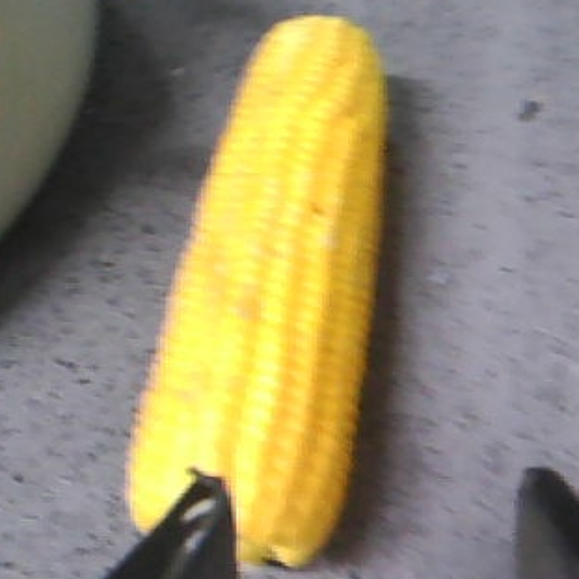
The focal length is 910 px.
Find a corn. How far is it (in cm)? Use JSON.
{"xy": [248, 404], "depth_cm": 20.3}
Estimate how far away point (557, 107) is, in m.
0.284
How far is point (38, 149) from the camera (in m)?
0.269
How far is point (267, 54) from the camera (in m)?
0.253
